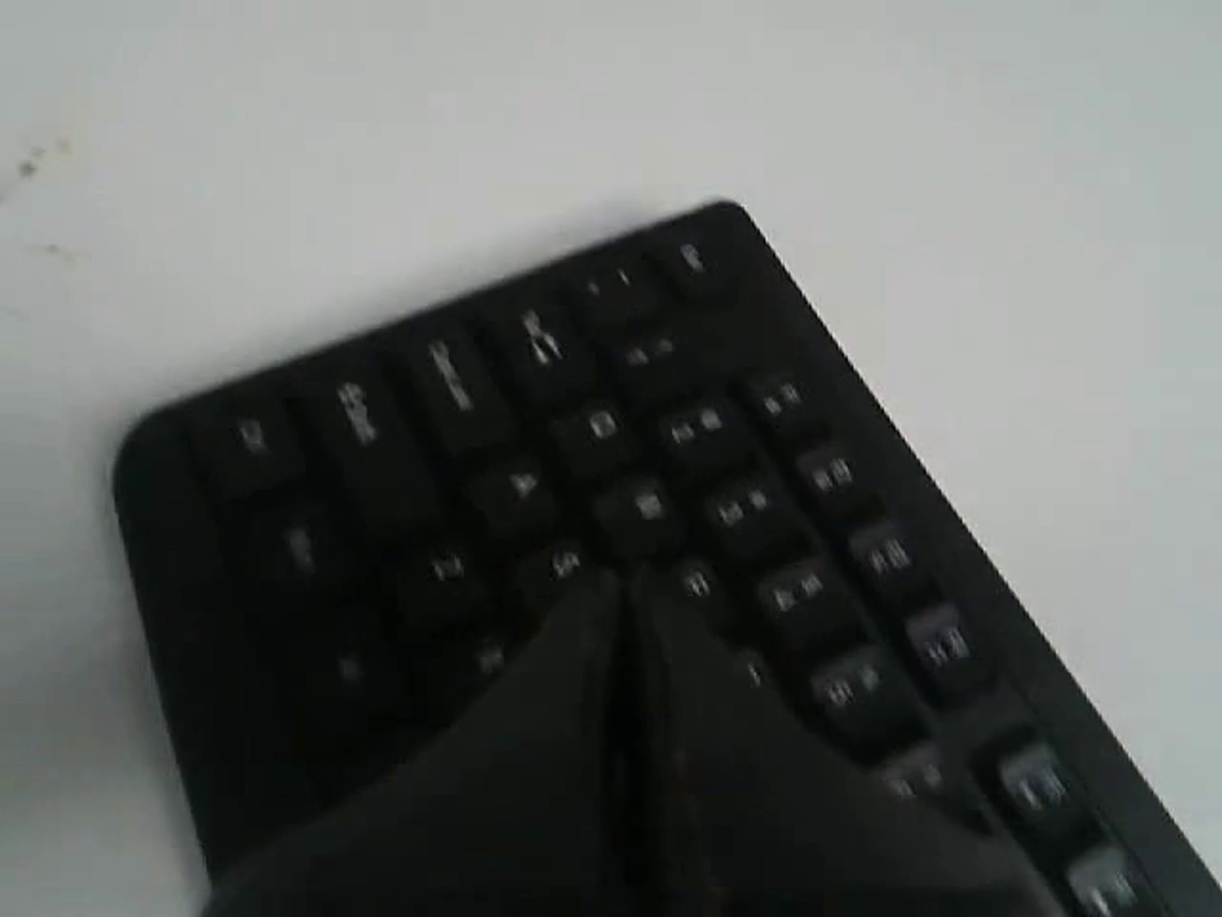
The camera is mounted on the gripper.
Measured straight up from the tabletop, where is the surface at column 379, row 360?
0.017 m
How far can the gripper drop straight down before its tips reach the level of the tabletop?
0.061 m
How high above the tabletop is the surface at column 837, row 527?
0.020 m
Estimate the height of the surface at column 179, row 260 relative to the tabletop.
0.000 m
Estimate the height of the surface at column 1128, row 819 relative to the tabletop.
0.019 m
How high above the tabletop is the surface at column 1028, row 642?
0.018 m
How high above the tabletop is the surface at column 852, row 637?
0.019 m
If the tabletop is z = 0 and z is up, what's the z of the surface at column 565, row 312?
0.018 m
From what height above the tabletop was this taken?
0.183 m
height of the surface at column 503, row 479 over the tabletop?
0.019 m
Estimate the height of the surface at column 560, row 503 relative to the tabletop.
0.018 m
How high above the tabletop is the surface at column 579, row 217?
0.000 m
